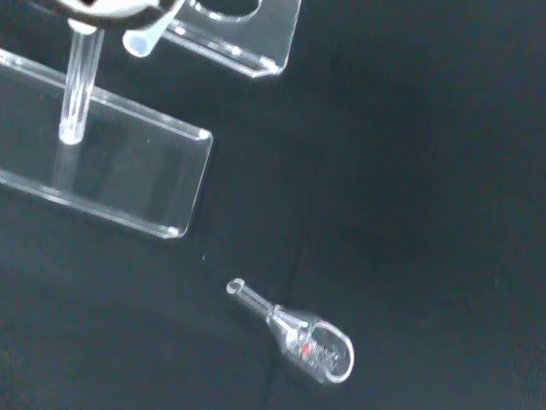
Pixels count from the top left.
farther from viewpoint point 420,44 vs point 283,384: Point 420,44
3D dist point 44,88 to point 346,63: 28.7 centimetres
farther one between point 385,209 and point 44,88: Point 385,209
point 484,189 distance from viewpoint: 57.9 centimetres
